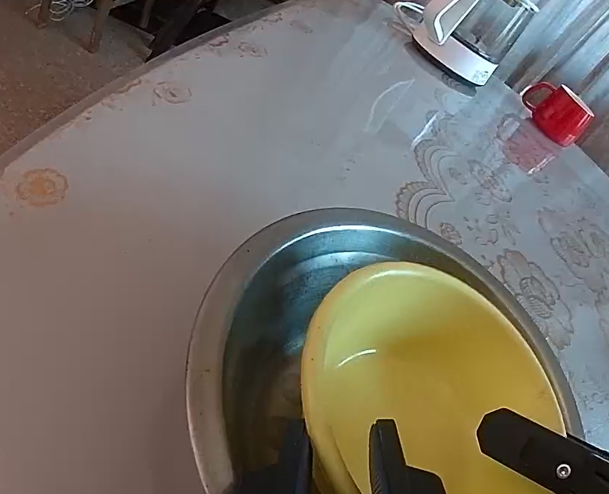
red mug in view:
yes
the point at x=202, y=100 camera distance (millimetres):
291
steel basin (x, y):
x=208, y=358
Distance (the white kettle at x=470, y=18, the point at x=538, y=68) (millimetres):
1362
